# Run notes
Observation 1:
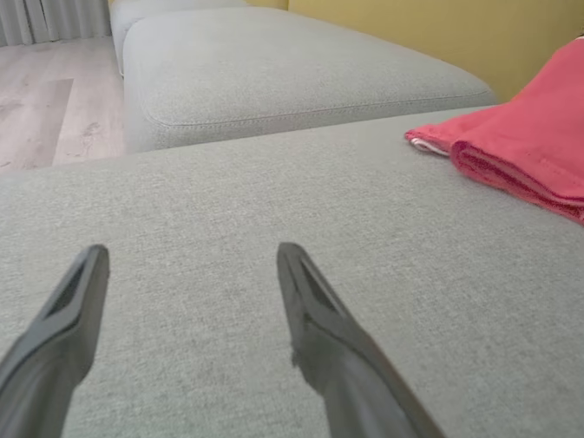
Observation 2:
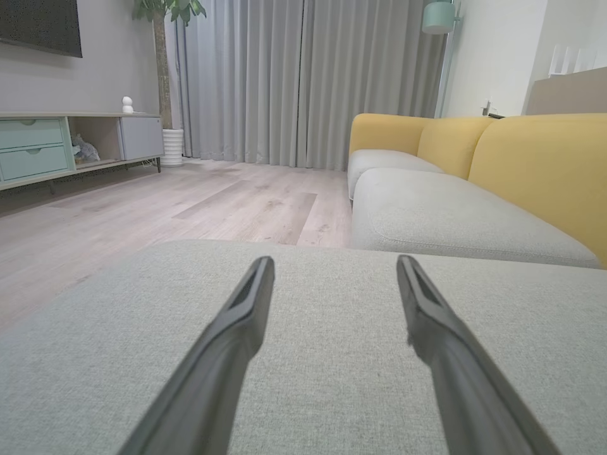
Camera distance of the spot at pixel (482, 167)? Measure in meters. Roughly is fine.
1.41
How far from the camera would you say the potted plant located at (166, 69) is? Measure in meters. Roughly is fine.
2.98
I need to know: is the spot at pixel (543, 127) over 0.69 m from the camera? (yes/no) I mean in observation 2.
yes
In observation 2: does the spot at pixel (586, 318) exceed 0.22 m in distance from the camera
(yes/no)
yes
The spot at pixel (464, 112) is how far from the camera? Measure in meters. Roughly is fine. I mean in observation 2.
2.41
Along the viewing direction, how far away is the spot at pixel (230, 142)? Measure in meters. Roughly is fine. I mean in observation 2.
3.71
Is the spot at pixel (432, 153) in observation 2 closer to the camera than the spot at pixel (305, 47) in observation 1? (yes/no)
no
